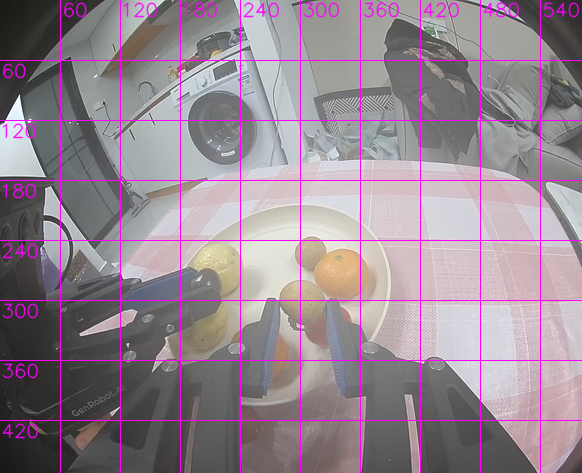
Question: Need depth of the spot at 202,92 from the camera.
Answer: About 91.3 centimeters

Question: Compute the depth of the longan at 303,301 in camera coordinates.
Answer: About 11.3 centimeters

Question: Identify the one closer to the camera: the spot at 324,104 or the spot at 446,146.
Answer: The spot at 446,146

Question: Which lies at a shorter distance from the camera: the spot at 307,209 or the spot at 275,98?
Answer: The spot at 307,209

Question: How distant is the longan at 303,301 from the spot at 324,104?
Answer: About 156.3 centimeters

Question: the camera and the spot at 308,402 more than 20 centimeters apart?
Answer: No

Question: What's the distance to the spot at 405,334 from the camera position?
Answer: About 13.9 centimeters

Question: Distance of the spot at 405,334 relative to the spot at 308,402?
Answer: About 8.2 centimeters

